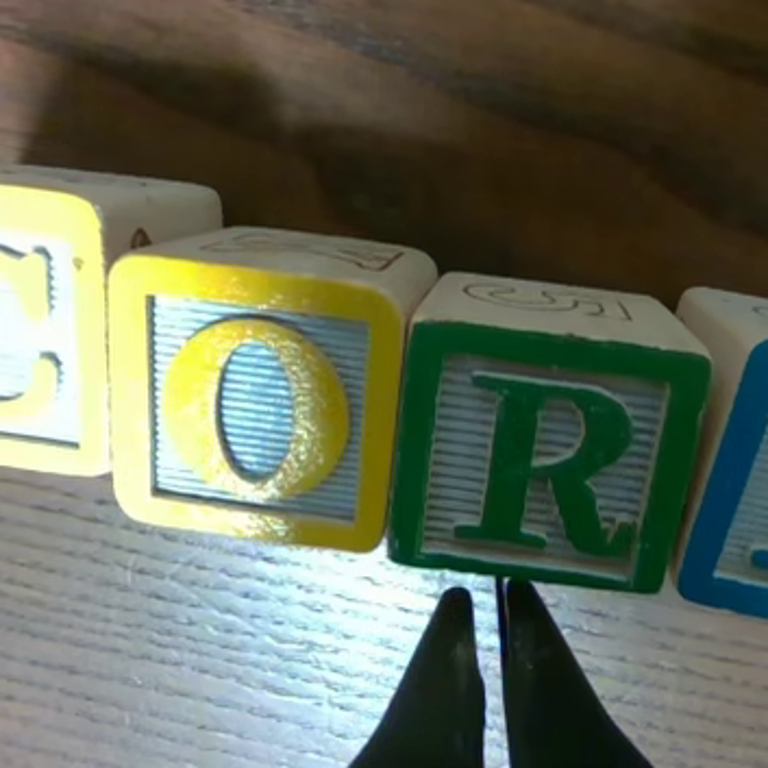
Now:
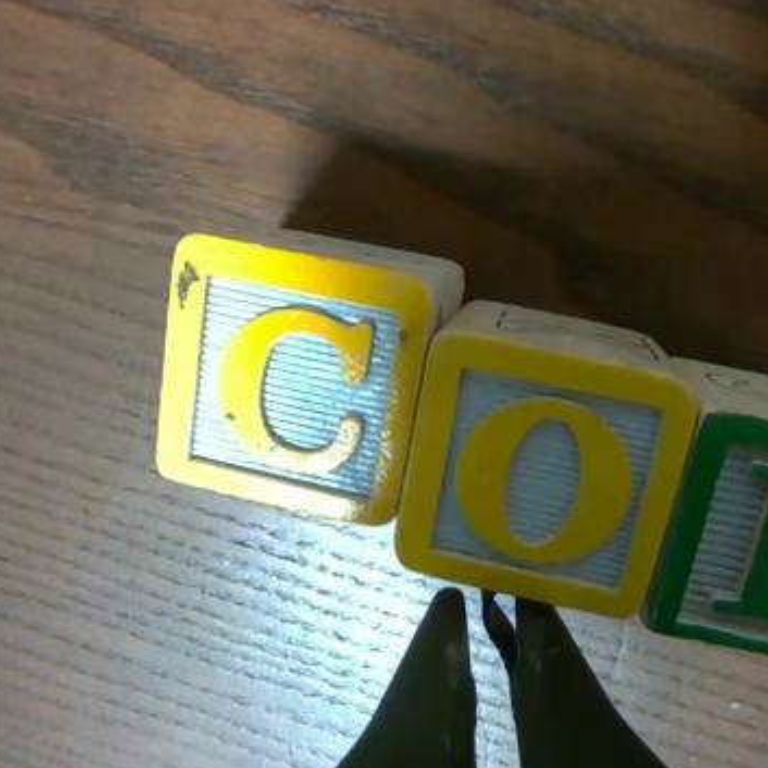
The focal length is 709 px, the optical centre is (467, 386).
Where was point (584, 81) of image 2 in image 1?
out of view
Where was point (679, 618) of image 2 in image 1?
[423, 548]
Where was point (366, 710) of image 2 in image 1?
[199, 668]
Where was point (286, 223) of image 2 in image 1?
[23, 158]
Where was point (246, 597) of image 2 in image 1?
[57, 564]
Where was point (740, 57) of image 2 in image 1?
out of view
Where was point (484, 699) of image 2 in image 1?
[315, 647]
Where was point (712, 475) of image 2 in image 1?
[431, 390]
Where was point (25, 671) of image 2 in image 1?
out of view
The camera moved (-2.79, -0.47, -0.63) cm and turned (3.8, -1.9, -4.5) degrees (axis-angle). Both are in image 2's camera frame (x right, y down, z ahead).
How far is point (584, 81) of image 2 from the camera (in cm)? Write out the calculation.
Same point in image 1: out of view, so can't triangulate
Depth ≈ 9.8 cm
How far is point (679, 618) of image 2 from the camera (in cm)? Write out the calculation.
Same point in image 1: (423, 548)
Lens distortion: small
With the camera's turn undone = (423, 548) rotated by (-3.8, 1.9, 4.5) degrees = (431, 595)
Disparity in x = 431 - 679 = -248 px
Pixels from centre = 431 - 467 = -36 px
Depth = (focal length · move right - pixels from centre · move ahead) / disparity = (709 · (-2.79) - (-36) · (-0.63)) / (-248) = (-1978.11 - 22.68) / (-248) = -2000.79 / (-248) = 8.1 cm
